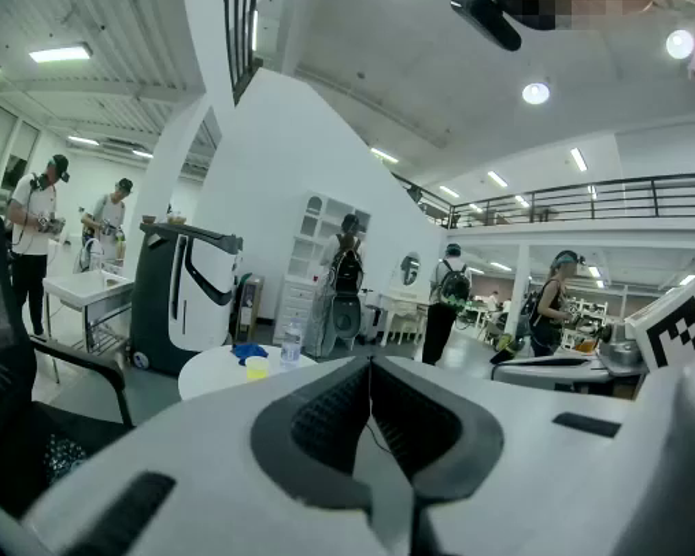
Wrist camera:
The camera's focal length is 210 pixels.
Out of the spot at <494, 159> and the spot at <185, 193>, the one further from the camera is the spot at <494, 159>.
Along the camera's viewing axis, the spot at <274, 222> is 8 feet out.
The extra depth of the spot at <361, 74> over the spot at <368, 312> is 3 feet.
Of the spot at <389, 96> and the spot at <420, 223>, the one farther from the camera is the spot at <389, 96>.
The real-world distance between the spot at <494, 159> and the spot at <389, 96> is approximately 12 feet.
